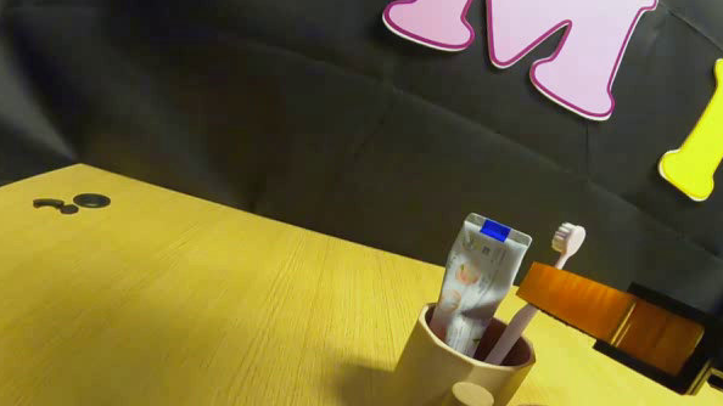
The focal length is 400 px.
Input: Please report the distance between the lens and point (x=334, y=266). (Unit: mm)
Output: ~459 mm
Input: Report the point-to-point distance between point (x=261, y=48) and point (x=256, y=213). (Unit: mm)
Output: ~260 mm
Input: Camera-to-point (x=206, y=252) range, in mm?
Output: ~398 mm
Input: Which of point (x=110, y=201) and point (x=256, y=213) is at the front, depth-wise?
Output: Point (x=110, y=201)
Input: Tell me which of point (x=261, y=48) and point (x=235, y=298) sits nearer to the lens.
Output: Point (x=235, y=298)
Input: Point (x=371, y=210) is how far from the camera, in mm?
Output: ~545 mm
